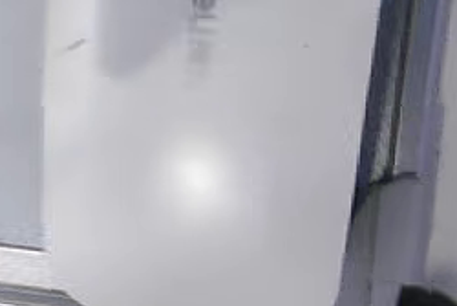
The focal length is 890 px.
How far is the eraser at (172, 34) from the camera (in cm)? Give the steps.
True size ≈ 6.0 cm
Edges: (48, 25), (372, 50)
Size in pixels = √((372 − 48)² + (50 − 25)²) = 325 px
Depth = focal length × true size ÷ size in pixels = 890 × 6.0 ÷ 325 = 16.4 cm
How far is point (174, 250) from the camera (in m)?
0.179
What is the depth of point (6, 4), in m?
0.212
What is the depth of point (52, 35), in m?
0.170
